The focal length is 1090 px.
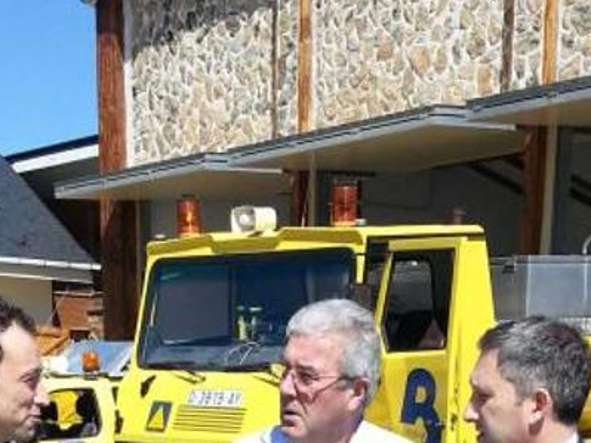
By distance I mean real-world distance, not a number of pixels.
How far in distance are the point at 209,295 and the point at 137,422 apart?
0.99 meters

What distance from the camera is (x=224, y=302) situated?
732cm

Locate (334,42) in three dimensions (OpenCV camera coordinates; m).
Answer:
(0.47, -2.23, 13.77)

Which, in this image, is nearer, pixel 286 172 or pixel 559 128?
pixel 559 128

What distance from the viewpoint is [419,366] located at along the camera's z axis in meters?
6.68

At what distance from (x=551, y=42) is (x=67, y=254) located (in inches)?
437

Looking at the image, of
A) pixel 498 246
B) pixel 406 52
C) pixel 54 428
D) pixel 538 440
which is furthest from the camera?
pixel 498 246

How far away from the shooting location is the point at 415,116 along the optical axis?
36.5ft

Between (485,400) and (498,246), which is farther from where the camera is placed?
(498,246)

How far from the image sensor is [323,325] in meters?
2.78

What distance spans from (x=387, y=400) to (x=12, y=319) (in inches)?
166

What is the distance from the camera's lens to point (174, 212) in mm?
16692

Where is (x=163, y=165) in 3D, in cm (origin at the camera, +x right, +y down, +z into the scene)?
(-176, -75, 1448)

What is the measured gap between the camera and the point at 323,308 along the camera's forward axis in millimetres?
2840

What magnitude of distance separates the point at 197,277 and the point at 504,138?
5880 mm

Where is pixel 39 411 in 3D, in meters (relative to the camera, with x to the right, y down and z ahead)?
(-0.64, 0.48, 2.69)

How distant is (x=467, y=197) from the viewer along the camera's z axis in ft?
53.1

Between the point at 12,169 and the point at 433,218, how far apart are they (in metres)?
9.88

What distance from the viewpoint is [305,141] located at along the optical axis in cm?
1243

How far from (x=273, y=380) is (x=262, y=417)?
0.87 ft

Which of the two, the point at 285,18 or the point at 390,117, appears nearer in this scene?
the point at 390,117

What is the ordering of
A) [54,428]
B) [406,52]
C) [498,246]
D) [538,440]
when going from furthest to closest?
[498,246]
[406,52]
[54,428]
[538,440]

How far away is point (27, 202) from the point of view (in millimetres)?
20668
